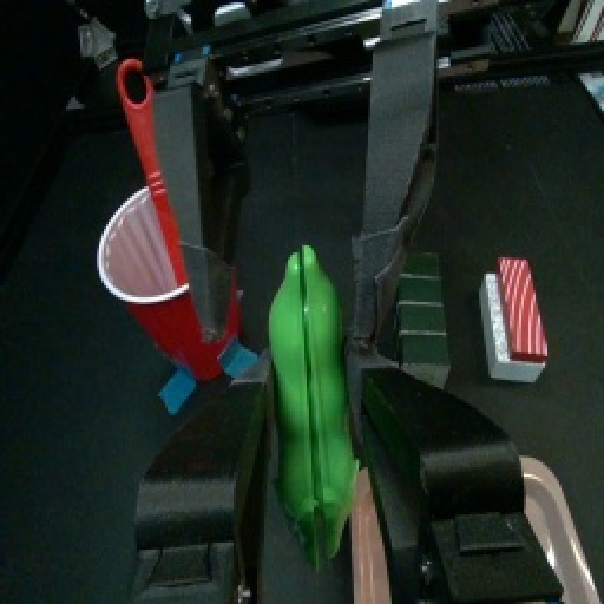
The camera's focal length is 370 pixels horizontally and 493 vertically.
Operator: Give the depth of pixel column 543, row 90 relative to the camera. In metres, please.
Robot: 0.544
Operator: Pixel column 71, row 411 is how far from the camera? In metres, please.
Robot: 0.359
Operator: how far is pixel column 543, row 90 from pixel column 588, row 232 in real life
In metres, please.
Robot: 0.224
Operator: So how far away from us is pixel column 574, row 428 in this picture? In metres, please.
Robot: 0.313
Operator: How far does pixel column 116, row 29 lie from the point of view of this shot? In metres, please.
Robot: 0.760
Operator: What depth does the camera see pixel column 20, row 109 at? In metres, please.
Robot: 0.529
